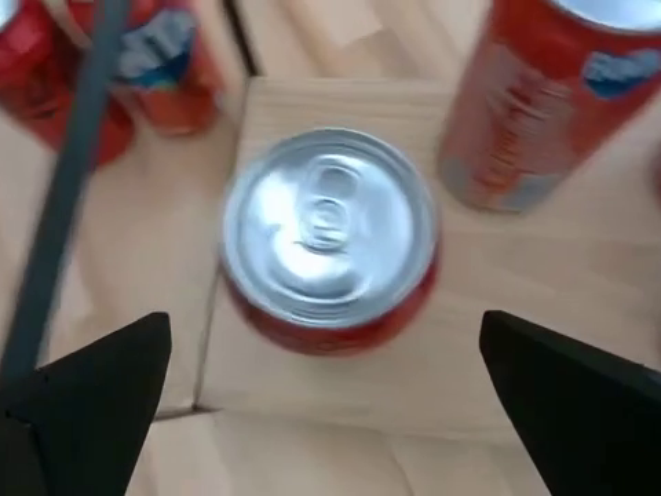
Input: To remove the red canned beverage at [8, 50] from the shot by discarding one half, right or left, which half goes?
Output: left
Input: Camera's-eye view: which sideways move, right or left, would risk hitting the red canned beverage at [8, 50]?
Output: left
